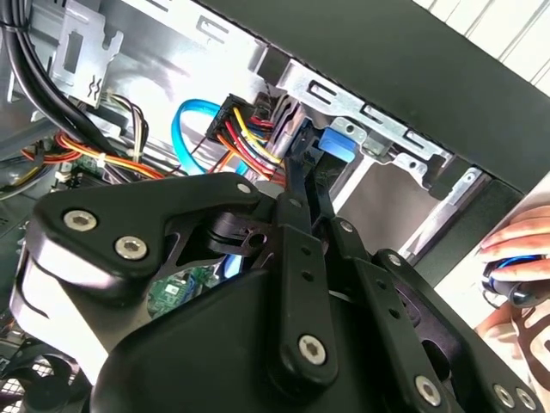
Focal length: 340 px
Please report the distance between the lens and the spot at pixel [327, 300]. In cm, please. About 7.8 centimeters.
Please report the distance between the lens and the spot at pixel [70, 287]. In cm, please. About 6.8 centimeters.
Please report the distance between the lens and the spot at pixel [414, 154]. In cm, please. About 15.7 centimeters.
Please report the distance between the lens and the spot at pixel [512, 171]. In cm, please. About 14.5 centimeters.
